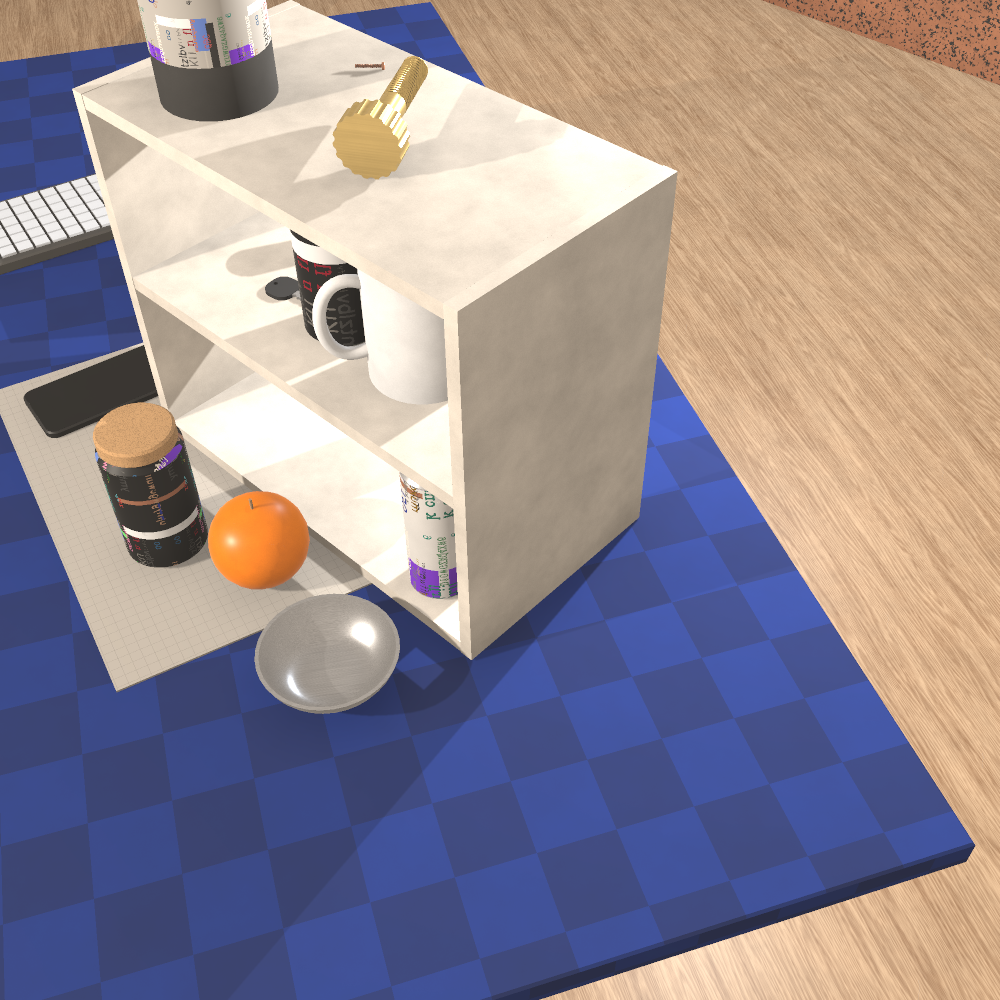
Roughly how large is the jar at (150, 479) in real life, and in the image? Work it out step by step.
Physical size ≈ 14.2 cm
Edges: (125, 405), (178, 563)
Size in the image = √((178 − 125)² + (563 − 405)²) = 167 px
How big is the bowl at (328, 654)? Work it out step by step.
Physical size ≈ 11.0 cm
Edges: (255, 654), (398, 654)
Size in the image = 398 − 255 = 143 px
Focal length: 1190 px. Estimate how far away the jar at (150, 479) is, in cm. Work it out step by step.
Depth = focal length × physical size ÷ size in the image = 1190 × 14.2 ÷ 167 = 101.2 cm
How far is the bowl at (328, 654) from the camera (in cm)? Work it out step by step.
Depth = focal length × physical size ÷ size in the image = 1190 × 11.0 ÷ 143 = 91.5 cm
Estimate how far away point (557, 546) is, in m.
0.959
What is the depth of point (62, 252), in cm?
134.1
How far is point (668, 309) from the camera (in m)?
2.376
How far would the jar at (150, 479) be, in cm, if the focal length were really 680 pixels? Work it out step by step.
Depth = focal length × physical size ÷ size in the image = 680 × 14.2 ÷ 167 = 57.8 cm
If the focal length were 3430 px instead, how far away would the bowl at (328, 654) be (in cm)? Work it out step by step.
Depth = focal length × physical size ÷ size in the image = 3430 × 11.0 ÷ 143 = 263.8 cm
